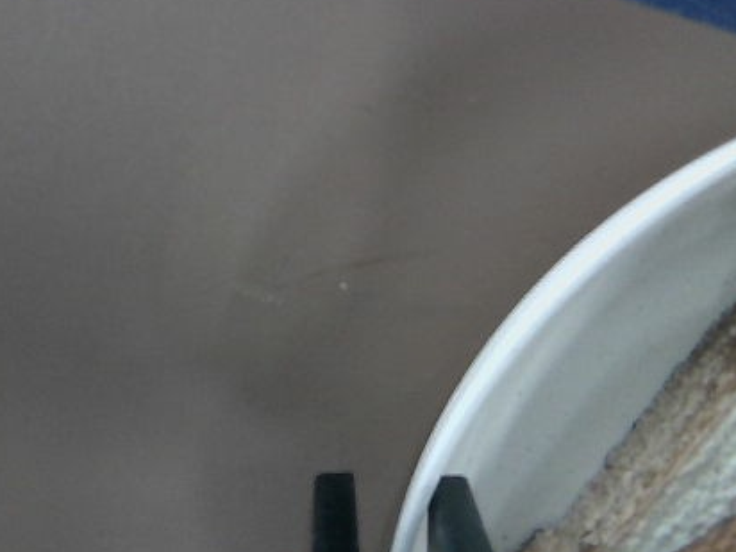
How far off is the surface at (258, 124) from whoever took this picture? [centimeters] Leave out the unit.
14.0
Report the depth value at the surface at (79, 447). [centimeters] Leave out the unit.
15.7
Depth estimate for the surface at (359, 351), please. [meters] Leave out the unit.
0.162
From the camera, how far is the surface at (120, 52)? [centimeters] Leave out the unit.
13.1
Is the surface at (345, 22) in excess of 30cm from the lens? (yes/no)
no
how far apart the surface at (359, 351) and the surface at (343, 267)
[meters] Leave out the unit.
0.018
